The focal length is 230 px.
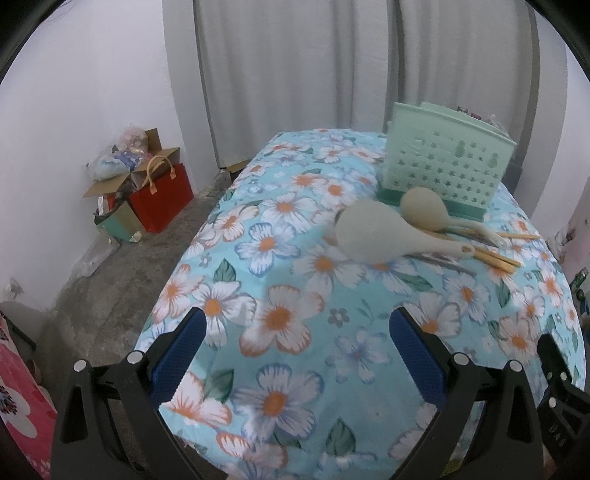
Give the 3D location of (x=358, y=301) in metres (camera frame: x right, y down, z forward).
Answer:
(0.056, 0.047, 0.190)

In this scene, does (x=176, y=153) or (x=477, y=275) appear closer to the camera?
(x=477, y=275)

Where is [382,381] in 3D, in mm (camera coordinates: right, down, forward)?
(65, 98, 139)

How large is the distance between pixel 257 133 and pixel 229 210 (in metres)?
1.203

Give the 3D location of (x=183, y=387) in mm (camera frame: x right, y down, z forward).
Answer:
(-90, 112, 142)

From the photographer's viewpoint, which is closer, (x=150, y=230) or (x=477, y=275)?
(x=477, y=275)

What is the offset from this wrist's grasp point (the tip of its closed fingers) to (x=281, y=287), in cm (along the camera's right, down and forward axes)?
(-1.2, 0.1, 7.5)

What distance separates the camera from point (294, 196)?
0.284 meters

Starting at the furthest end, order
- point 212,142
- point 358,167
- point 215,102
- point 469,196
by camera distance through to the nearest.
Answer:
1. point 212,142
2. point 215,102
3. point 358,167
4. point 469,196

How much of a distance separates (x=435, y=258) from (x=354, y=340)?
5.40 inches

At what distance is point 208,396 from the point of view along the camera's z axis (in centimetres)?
13.9

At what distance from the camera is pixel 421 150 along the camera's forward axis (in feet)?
0.750

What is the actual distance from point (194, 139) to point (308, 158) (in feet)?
3.643

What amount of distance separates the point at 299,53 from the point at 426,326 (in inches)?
52.31

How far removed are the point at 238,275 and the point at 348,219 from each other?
0.124m

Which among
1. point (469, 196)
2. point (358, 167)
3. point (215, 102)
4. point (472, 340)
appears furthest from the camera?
point (215, 102)

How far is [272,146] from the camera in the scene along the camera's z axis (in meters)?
0.490

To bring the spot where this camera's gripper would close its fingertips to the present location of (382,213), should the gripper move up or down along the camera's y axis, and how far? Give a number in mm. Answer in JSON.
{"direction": "up", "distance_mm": 71}

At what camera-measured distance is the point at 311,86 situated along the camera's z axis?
1.016 meters

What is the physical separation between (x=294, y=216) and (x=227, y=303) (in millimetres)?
125

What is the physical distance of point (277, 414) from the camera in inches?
5.12

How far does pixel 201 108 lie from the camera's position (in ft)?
3.722

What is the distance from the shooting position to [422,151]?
0.230 metres

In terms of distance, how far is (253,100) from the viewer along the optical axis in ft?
3.692

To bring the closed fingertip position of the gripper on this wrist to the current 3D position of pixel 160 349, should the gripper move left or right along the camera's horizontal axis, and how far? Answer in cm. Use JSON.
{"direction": "left", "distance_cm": 5.0}

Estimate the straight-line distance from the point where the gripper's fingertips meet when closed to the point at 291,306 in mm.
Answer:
63
